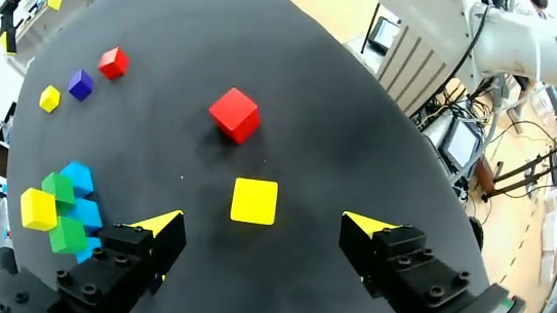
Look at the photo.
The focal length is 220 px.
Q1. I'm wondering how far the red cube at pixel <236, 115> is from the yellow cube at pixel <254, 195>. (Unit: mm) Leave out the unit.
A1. 65

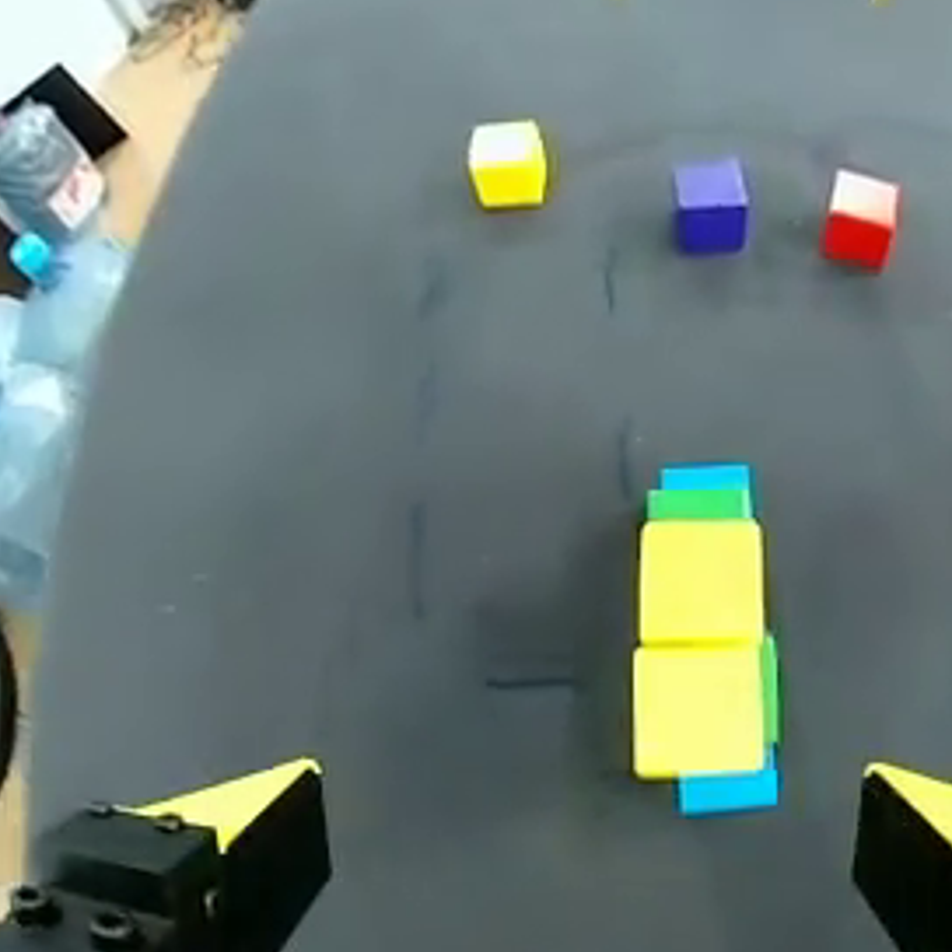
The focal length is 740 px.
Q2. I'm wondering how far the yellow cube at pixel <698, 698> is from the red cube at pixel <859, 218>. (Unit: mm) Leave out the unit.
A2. 228

